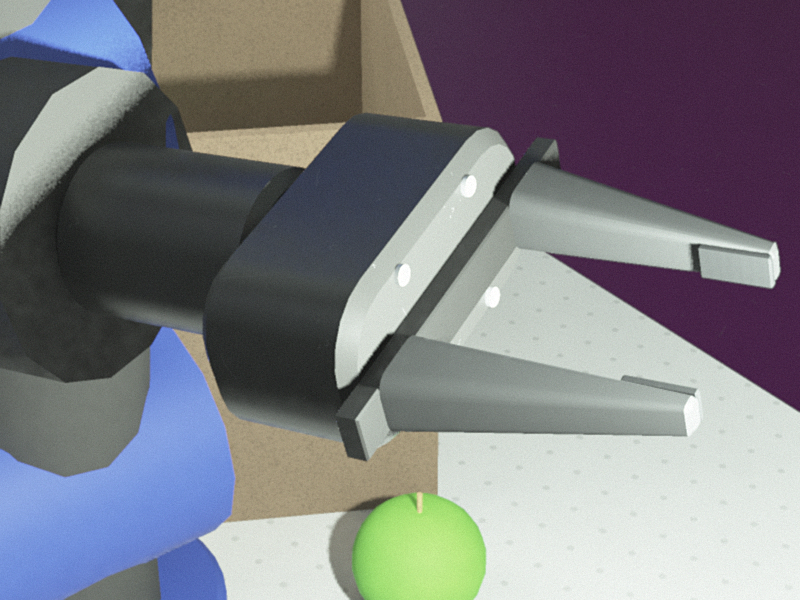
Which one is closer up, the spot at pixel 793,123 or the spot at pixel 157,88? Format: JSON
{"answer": "spot at pixel 157,88"}
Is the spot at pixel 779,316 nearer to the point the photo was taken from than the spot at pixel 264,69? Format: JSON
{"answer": false}
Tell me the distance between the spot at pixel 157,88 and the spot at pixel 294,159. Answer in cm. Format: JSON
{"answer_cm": 33.3}
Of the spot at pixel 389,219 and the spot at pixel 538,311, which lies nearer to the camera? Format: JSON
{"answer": "spot at pixel 389,219"}
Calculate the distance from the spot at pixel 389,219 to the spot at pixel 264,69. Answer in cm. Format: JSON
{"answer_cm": 67.3}
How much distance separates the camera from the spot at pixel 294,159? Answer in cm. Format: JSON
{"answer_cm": 82.1}
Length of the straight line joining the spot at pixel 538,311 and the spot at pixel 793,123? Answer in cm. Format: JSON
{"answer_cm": 235.3}
